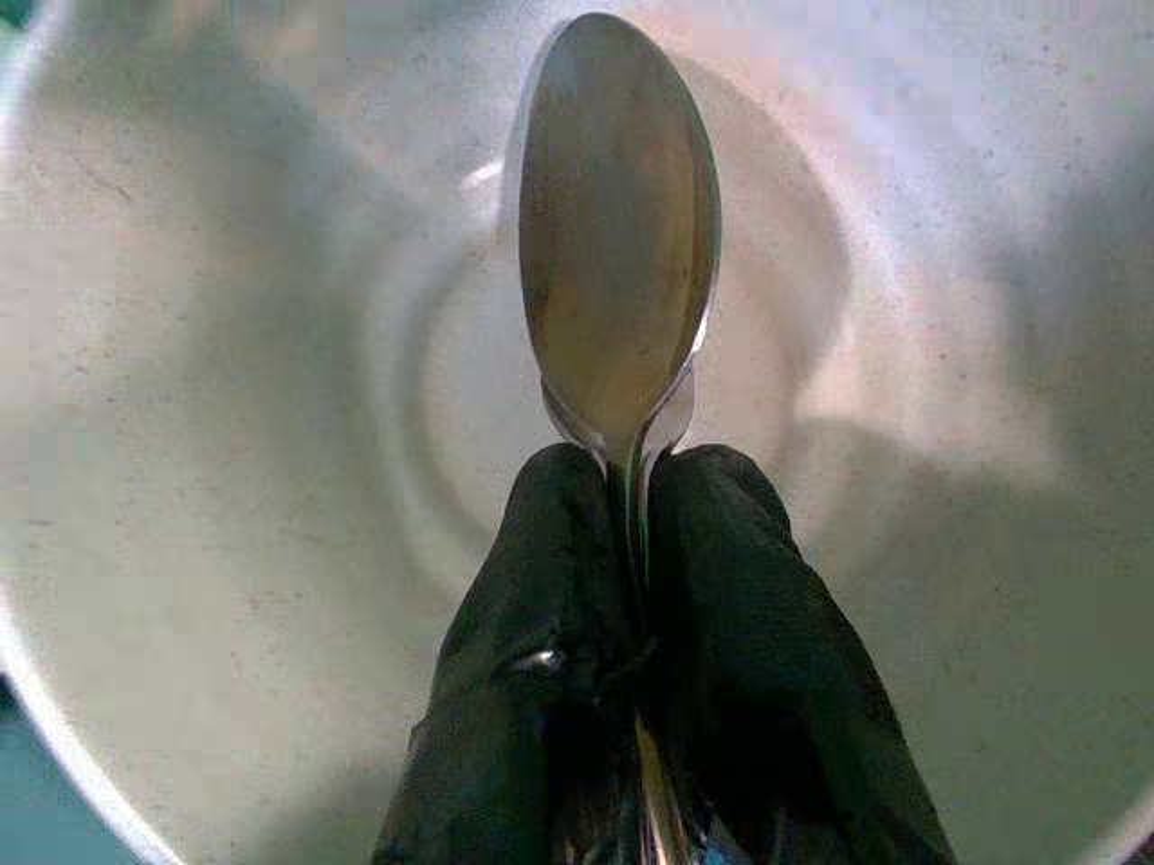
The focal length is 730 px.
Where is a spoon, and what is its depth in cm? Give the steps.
Pixel: (621, 226)
Opposite edges: (529, 325), (704, 325)
Span in the image = 704 - 529 = 175 px
True span ~ 2.5 cm
Distance = focal length * true span / span in the image = 730 * 2.5 / 175 = 10.4 cm
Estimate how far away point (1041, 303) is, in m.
0.111
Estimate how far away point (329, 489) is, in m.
0.128
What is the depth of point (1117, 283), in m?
0.102
